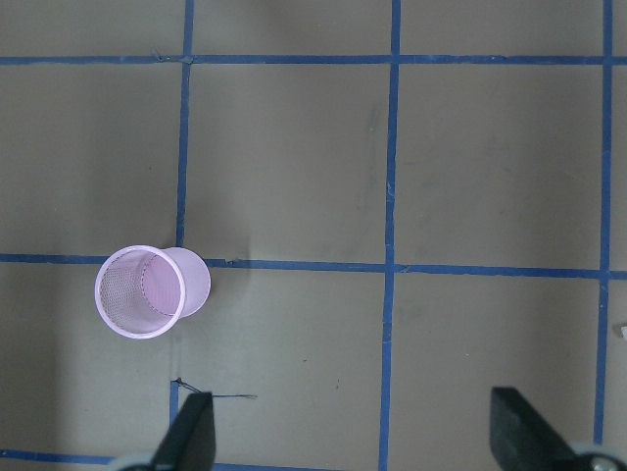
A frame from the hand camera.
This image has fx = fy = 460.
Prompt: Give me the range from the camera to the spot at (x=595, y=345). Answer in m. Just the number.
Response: 0.508

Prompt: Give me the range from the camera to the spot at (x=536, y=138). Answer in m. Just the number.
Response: 0.513

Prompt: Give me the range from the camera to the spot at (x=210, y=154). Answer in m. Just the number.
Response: 0.536

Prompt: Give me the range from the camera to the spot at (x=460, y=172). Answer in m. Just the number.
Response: 0.518

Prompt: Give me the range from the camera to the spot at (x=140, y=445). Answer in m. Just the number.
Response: 0.540

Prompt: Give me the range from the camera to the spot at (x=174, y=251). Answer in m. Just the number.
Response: 0.502

